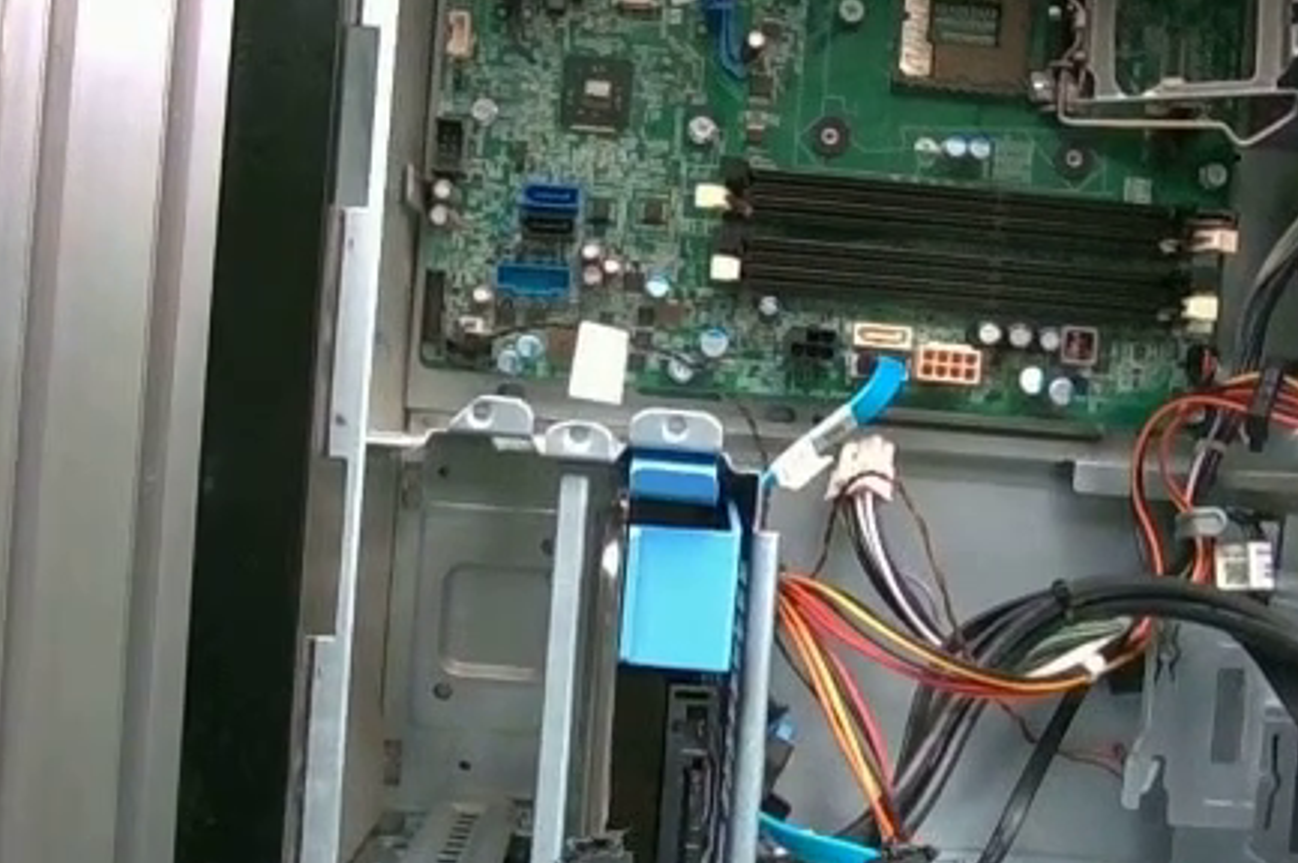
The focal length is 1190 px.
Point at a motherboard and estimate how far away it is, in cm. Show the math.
Pixel: (789, 4)
Edge pixels: (436, 83), (1269, 83)
Size in the image = 1269 − 436 = 833 px
True size ≈ 24.9 cm
Distance from the camera = focal length × true size ÷ size in the image = 1190 × 24.9 ÷ 833 = 35.6 cm
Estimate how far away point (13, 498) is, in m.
0.383
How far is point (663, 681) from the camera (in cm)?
23.1
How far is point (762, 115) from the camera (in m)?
0.368
